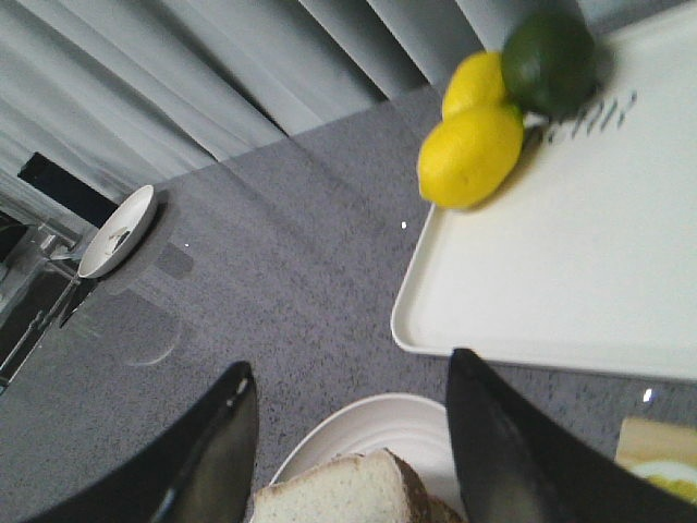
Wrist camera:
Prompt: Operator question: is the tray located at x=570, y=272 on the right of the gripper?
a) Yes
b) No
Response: a) Yes

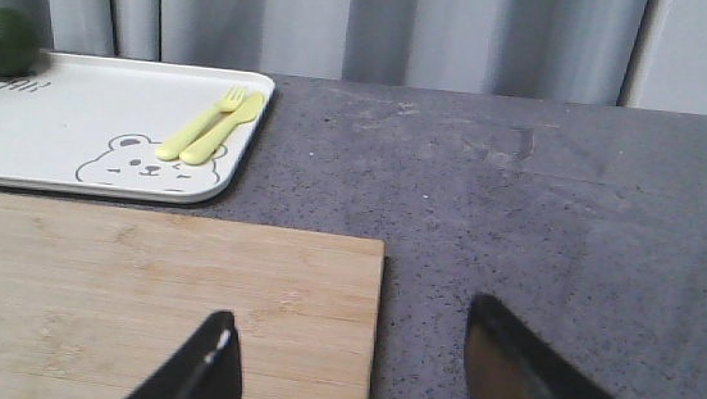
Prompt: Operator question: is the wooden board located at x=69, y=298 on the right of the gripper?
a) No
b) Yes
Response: a) No

